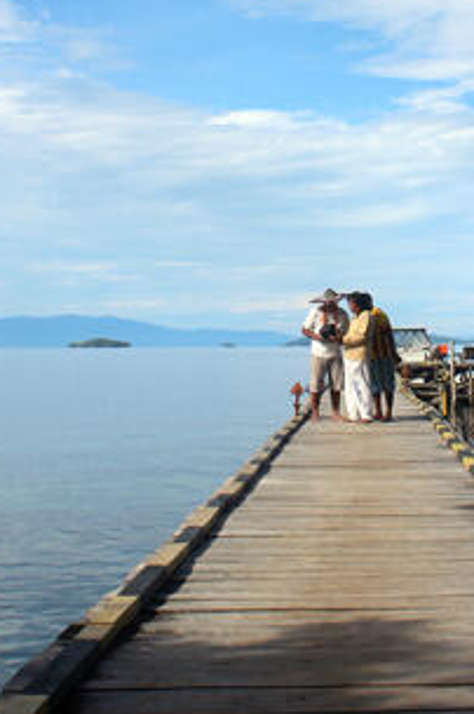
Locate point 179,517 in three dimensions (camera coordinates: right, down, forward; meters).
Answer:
(-1.27, 3.71, 27.11)

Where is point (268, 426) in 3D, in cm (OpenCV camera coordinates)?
(174, 354, 5808)

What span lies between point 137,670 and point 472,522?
533 centimetres

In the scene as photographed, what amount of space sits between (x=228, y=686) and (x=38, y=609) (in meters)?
12.3

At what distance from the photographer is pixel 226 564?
31.5 ft

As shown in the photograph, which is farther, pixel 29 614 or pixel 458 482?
pixel 29 614

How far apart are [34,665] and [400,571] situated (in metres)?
3.51

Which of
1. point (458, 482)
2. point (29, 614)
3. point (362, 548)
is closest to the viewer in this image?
point (362, 548)

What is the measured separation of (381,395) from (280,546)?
12.8m

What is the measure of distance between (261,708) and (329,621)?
5.64 ft

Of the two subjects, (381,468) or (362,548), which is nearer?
(362,548)

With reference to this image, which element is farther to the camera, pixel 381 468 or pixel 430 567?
pixel 381 468

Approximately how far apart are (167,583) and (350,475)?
21.3 ft

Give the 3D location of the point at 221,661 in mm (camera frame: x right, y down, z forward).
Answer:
(-63, 1735, 6804)

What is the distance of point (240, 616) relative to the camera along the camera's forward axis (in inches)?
309

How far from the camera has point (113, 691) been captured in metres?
6.29

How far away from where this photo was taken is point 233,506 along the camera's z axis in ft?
41.5

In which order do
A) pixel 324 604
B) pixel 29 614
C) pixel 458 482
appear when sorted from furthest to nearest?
1. pixel 29 614
2. pixel 458 482
3. pixel 324 604

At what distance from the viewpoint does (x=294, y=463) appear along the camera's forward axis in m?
16.5

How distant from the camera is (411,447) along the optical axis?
18229 mm

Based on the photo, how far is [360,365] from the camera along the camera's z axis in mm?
21387

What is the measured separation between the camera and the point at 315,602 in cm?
812

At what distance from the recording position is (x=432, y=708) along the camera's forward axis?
18.9ft
